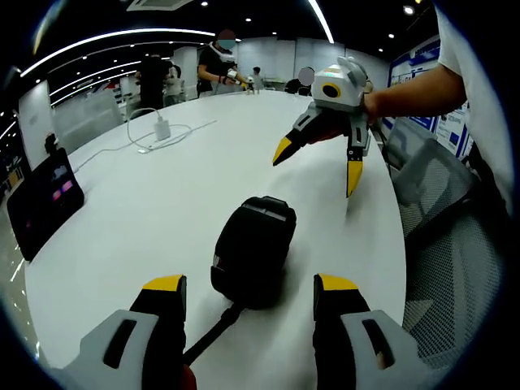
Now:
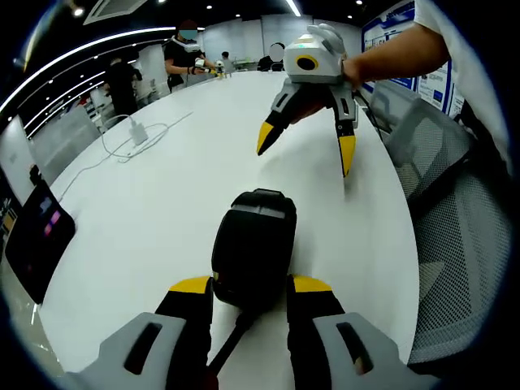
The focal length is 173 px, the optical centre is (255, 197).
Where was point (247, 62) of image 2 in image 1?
[276, 82]
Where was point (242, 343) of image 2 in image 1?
[222, 336]
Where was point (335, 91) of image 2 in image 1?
[353, 120]
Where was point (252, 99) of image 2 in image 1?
[275, 118]
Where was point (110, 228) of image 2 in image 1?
[119, 209]
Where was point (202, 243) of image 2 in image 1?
[205, 238]
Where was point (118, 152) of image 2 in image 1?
[140, 142]
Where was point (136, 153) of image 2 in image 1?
[156, 147]
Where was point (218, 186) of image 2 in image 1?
[229, 191]
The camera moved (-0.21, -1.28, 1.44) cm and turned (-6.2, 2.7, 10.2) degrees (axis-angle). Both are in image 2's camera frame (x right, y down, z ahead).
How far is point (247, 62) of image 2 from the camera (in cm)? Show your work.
Match in image 1: (276, 82)
Lens distortion: too large to triangulate
Depth by eye: about 440.0 cm
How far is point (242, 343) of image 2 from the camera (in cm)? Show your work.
Match in image 1: (222, 336)
Lens distortion: too large to triangulate
Depth by eye: about 10.6 cm
